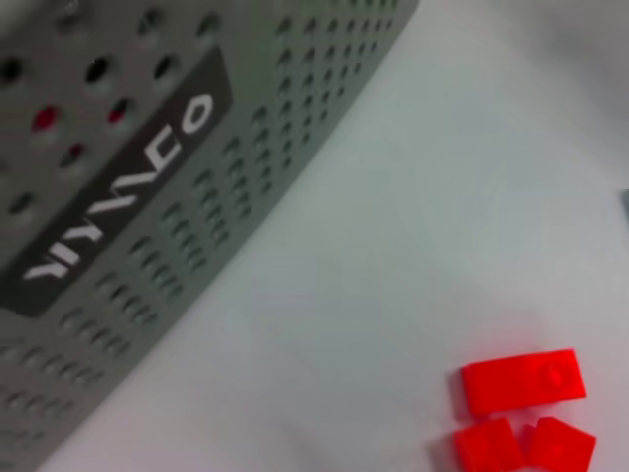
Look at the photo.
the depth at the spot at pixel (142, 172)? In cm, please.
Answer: It's about 11.0 centimetres away.
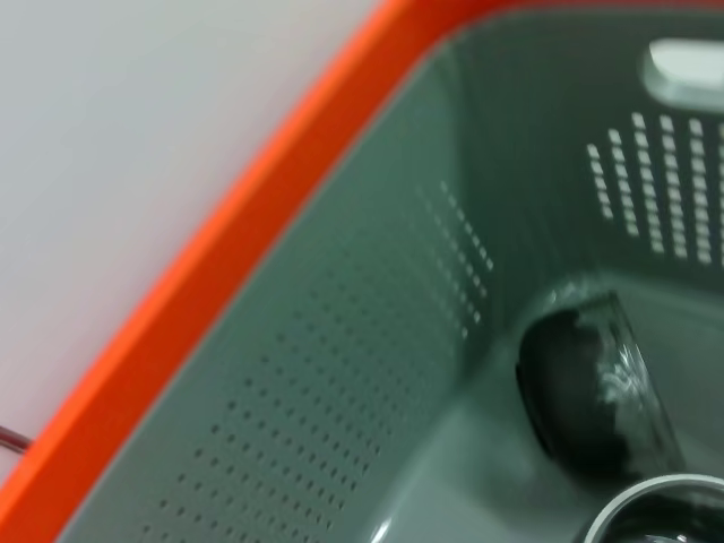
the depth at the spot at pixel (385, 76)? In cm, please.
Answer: It's about 24.1 centimetres away.
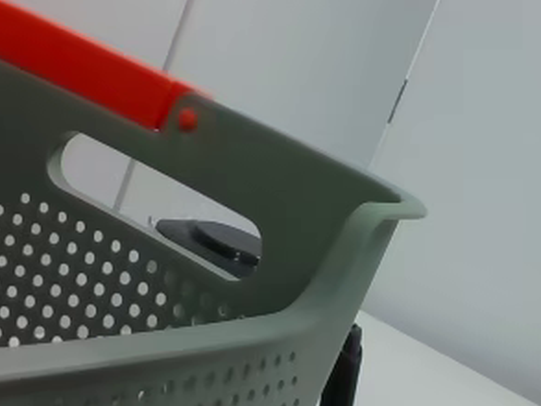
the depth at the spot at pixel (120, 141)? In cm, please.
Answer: It's about 48.1 centimetres away.
